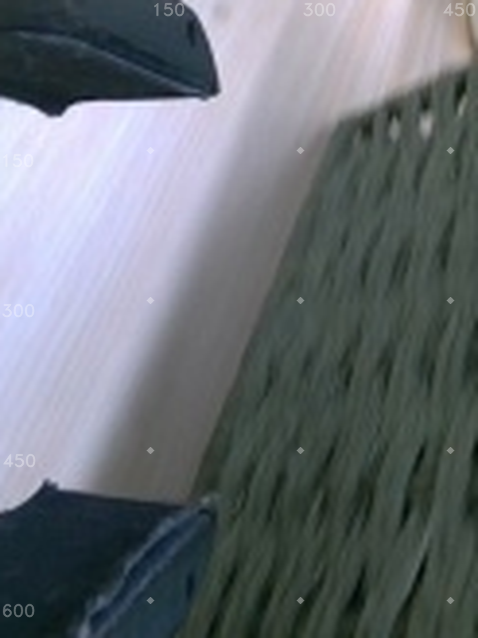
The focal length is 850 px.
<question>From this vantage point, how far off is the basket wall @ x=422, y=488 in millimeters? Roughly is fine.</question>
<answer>155</answer>
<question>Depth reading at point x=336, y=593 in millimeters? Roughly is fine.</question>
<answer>154</answer>
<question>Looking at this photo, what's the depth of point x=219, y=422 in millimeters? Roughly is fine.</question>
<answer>210</answer>
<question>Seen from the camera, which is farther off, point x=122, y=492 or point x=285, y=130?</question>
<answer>point x=285, y=130</answer>
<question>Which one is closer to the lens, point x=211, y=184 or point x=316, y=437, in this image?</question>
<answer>point x=316, y=437</answer>
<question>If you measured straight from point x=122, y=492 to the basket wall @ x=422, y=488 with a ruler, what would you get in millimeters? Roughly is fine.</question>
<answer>69</answer>
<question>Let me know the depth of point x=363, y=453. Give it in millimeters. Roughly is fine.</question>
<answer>167</answer>
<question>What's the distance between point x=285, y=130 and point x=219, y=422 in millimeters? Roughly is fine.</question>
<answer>86</answer>
